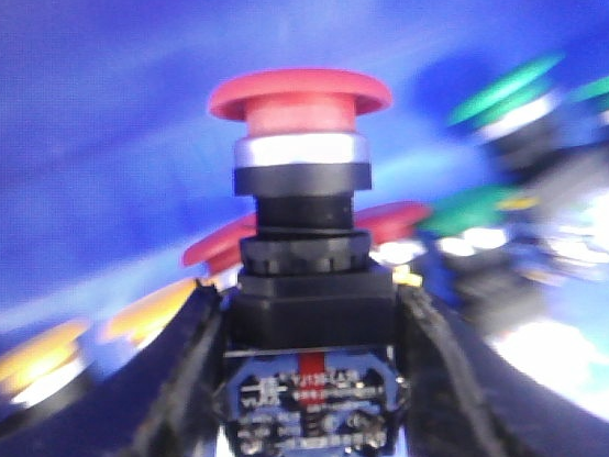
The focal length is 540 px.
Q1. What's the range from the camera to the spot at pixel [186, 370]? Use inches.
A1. I'd estimate 3.3 inches.

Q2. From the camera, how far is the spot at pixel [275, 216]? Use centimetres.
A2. 11.0 centimetres.

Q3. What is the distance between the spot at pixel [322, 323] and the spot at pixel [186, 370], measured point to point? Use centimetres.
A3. It's about 2.9 centimetres.

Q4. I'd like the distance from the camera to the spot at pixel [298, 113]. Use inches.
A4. Roughly 4.2 inches.

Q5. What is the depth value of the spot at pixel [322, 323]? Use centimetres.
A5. Approximately 10.3 centimetres.

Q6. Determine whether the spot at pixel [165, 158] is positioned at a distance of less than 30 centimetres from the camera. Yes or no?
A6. Yes

